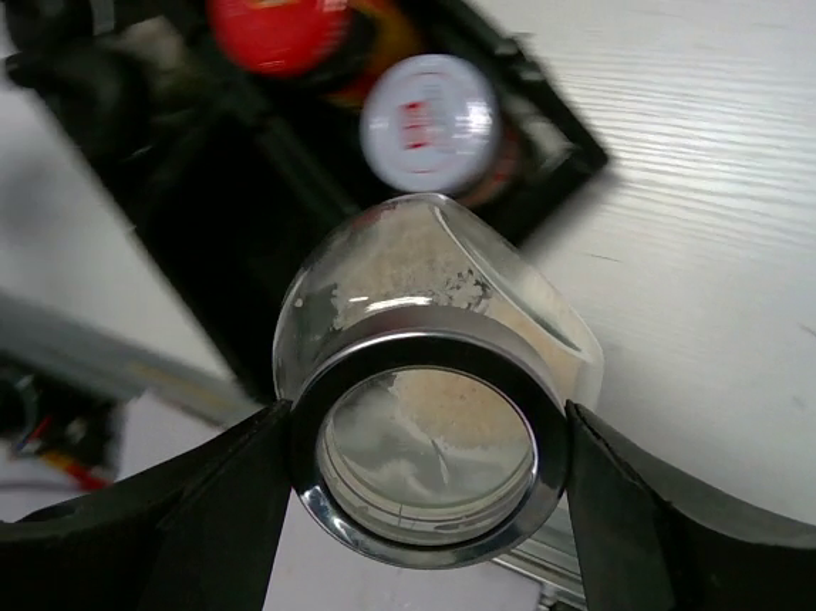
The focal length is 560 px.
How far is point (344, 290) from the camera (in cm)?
16.1
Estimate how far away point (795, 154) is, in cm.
28.1
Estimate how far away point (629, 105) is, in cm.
30.9
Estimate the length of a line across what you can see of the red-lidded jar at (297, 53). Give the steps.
True span ~ 8.6 cm
Opposite edges: (226, 53), (412, 53)
Span in the image = 412 - 226 = 186 px
